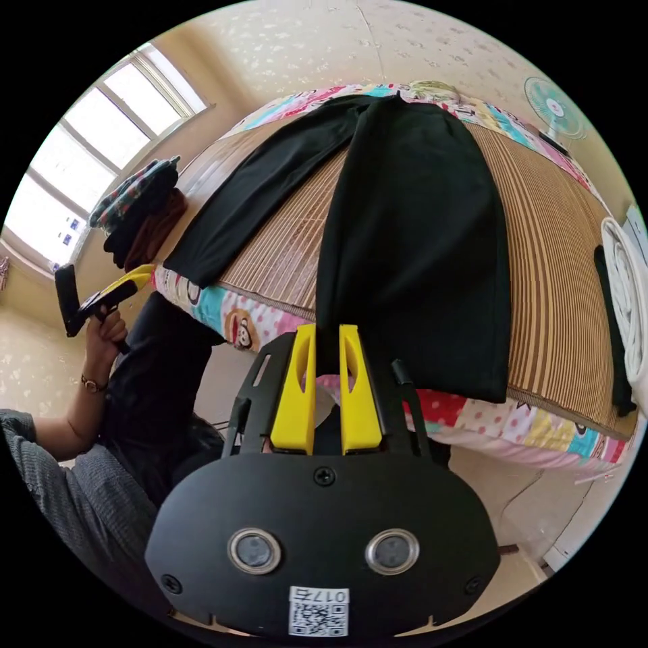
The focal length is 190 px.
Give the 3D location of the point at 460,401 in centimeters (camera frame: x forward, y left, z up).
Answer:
(17.2, -15.4, -7.8)

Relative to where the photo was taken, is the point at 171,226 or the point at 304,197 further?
the point at 171,226

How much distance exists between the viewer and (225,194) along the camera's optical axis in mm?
392

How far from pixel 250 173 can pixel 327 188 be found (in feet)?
0.91

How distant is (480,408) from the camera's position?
162 mm

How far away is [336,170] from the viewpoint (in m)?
0.31

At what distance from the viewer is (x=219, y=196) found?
40.2 cm

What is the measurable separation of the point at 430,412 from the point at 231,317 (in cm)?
30.8

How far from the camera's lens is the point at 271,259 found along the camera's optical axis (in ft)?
0.92

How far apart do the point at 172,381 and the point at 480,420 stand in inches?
25.49

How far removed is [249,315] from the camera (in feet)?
0.88

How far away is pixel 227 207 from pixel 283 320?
0.35 meters

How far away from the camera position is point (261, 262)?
285 mm

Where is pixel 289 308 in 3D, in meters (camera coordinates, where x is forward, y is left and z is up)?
(0.239, 0.042, 0.030)

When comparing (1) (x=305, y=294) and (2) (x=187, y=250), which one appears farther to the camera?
(2) (x=187, y=250)

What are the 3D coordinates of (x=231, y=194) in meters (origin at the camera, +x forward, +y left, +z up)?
(0.378, 0.232, 0.351)

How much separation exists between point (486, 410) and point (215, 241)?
0.52 metres

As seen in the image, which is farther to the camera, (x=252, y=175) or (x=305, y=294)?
(x=252, y=175)

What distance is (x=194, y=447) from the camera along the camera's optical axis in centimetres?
36.8

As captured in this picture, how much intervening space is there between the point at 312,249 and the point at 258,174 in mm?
334

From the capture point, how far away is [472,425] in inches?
6.39
